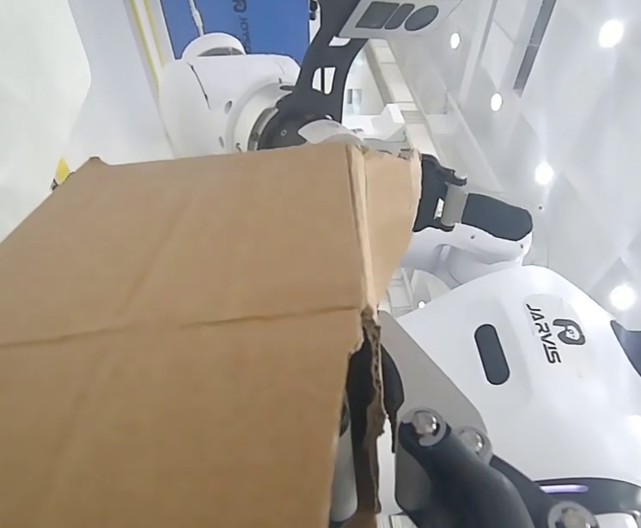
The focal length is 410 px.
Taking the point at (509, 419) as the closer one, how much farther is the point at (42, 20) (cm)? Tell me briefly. Roughly 16.4 centimetres farther from the camera.
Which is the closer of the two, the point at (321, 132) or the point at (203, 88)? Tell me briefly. The point at (321, 132), it seems.
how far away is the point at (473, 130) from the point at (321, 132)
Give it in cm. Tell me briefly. I get 645.4 centimetres.
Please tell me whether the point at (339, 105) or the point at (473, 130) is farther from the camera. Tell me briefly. The point at (473, 130) is farther.
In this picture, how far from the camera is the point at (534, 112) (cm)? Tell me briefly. It's 493.5 centimetres away.
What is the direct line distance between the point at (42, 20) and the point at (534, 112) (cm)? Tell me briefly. Close to 553.4 centimetres.
